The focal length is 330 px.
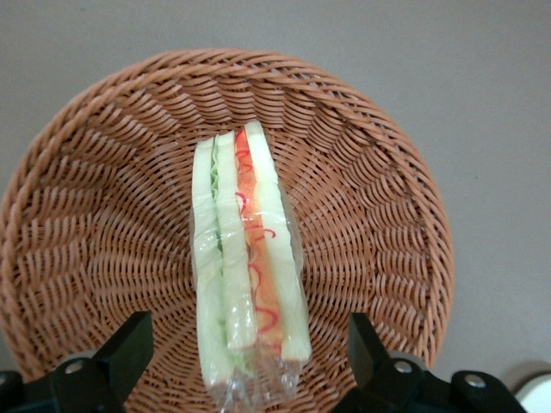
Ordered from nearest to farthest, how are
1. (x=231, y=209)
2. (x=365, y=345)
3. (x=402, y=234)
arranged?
(x=365, y=345), (x=231, y=209), (x=402, y=234)

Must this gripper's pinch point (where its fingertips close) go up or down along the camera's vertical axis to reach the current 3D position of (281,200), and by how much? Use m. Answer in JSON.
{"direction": "up", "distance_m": 0.058}

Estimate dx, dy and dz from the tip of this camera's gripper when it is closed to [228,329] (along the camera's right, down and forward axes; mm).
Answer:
(-9, -2, -23)

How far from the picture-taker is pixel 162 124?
22.5 cm

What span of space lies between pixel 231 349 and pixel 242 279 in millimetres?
30

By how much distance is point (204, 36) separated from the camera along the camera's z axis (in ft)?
0.795

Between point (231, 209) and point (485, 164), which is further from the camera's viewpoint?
point (485, 164)

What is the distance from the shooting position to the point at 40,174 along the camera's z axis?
199 millimetres

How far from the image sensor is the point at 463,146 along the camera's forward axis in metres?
0.260

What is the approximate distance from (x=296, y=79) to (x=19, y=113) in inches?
8.17

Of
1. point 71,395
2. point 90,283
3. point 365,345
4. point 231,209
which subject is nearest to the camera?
point 71,395

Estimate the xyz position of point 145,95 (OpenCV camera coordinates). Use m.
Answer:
(-0.080, -0.070, 0.199)

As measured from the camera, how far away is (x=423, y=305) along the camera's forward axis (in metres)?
0.220

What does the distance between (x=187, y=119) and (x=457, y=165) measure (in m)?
0.208

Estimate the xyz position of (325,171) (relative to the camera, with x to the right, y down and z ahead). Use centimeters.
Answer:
(3.5, -2.9, 24.3)

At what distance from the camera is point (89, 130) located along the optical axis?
202 millimetres

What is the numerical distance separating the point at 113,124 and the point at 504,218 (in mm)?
299

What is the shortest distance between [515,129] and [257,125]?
205 mm

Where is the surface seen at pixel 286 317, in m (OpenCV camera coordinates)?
(0.004, 0.046, 0.145)

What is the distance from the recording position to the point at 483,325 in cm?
28.2

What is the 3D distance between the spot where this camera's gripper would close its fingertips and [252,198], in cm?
6.0

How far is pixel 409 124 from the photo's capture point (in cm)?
25.6

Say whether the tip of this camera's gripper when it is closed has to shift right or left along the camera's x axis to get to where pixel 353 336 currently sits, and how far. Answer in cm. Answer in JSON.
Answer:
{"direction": "right", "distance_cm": 4.3}

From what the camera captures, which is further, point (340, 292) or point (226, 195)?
point (340, 292)

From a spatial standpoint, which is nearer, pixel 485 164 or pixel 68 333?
pixel 68 333

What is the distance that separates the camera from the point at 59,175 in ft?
0.681

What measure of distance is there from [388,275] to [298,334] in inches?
5.05
